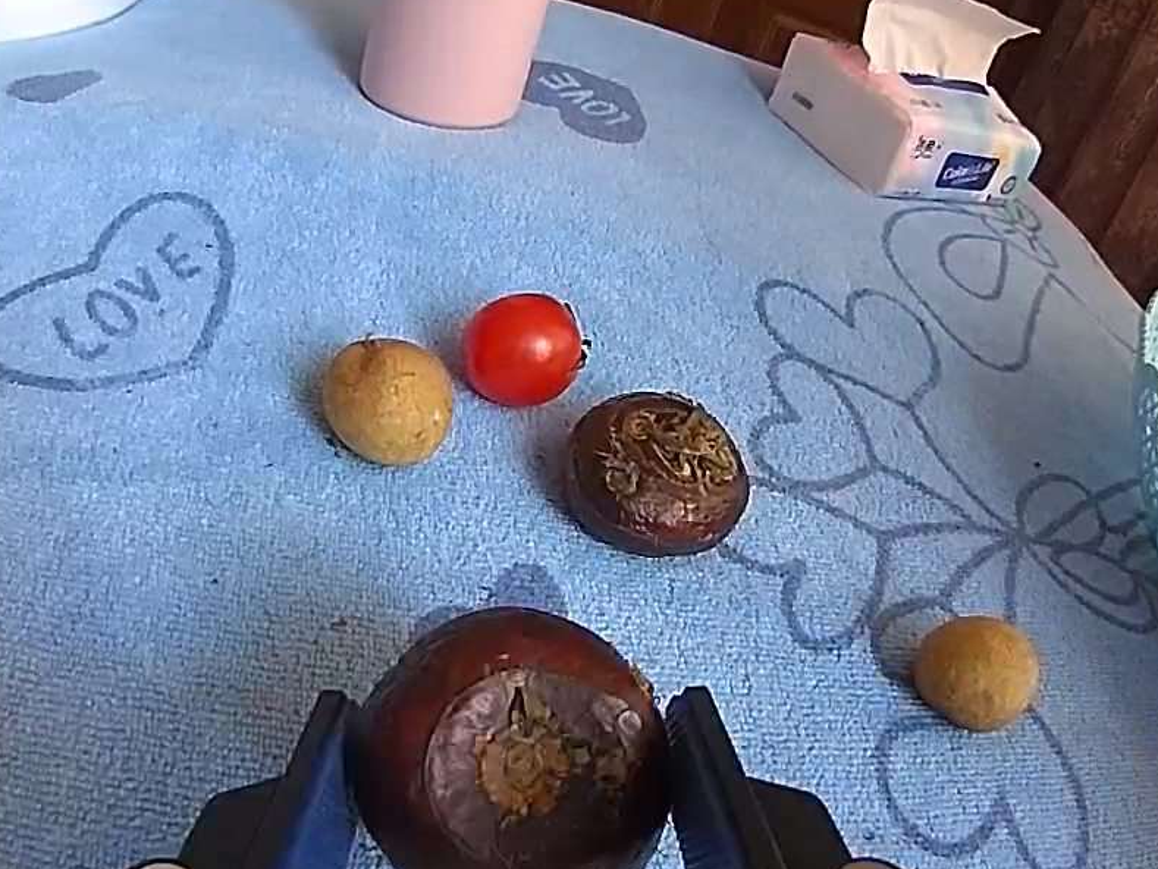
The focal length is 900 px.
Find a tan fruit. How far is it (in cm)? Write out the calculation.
Location: (388, 397)
Edge pixels: (323, 391), (452, 412)
Span in the image = √((452 − 323)² + (412 − 391)²) = 131 px
Actual span ≈ 2.6 cm
Distance = focal length × actual span ÷ span in the image = 900 × 2.6 ÷ 131 = 17.9 cm
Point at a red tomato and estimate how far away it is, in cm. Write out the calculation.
Location: (526, 351)
Edge pixels: (463, 350), (584, 350)
Span in the image = 584 − 463 = 121 px
Actual span ≈ 2.8 cm
Distance = focal length × actual span ÷ span in the image = 900 × 2.8 ÷ 121 = 20.8 cm
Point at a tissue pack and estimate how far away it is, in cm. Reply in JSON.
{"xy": [893, 132], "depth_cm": 36.6}
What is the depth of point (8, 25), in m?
0.285
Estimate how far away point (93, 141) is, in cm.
24.1
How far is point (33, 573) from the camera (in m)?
0.145
